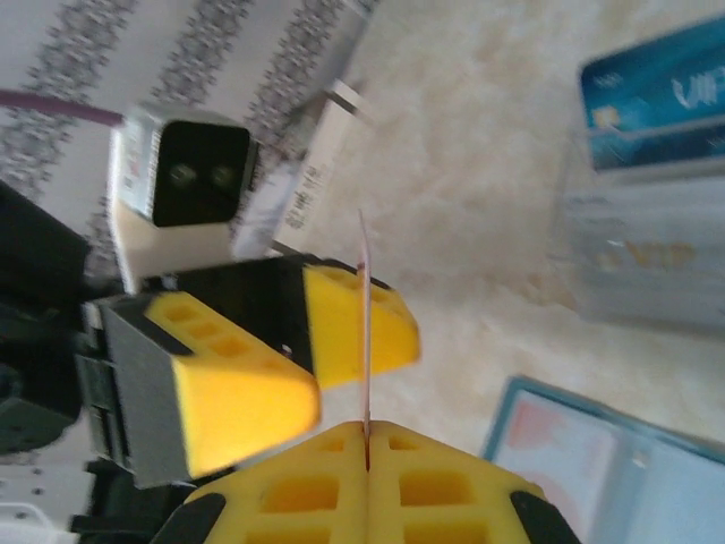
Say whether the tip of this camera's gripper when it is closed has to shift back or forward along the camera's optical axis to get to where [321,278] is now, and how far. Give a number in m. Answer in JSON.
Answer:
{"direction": "forward", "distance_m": 0.097}

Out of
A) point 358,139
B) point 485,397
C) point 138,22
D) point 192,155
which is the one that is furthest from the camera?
point 138,22

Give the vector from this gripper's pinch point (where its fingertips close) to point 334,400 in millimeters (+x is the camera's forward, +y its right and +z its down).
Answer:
(317, -26, 79)

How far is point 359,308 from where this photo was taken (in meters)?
0.18

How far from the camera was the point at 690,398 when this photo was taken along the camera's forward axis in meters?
0.20

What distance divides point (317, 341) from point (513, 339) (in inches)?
5.75

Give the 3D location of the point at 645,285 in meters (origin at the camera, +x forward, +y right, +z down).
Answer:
(0.213, 0.136, 0.004)

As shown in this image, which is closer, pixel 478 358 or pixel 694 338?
pixel 694 338

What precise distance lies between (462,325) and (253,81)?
59.1 cm

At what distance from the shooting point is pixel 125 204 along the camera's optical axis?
0.17 m

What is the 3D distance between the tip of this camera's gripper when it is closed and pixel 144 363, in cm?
7.1

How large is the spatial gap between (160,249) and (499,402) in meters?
0.21

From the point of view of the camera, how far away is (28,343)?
21.0 centimetres

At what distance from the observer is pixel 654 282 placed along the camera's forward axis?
20.9 centimetres

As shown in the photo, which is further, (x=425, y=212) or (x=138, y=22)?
(x=138, y=22)

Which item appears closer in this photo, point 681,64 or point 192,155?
point 192,155

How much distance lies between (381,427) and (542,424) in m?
0.19

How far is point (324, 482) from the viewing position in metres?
0.07

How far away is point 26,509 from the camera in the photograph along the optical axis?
35.6 cm

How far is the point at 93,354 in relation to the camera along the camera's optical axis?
157 millimetres

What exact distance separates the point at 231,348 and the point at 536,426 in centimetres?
18.3

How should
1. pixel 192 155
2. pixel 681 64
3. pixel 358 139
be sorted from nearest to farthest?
pixel 192 155
pixel 681 64
pixel 358 139

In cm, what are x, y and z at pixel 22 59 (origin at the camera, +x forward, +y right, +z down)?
(57.1, -44.1, -28.1)

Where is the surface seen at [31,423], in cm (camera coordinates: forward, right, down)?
(22.6, -17.0, 7.5)

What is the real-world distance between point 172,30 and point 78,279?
59.5 cm

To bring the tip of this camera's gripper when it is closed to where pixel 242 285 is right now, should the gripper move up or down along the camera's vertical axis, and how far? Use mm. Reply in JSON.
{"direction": "up", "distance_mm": 32}

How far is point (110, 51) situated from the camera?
24.29 inches
